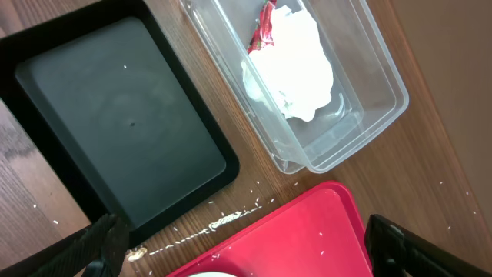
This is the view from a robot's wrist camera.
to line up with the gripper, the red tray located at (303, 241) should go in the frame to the left.
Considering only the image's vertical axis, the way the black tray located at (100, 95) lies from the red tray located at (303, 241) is up.
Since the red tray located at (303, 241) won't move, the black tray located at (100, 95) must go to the right in the image to meet it.
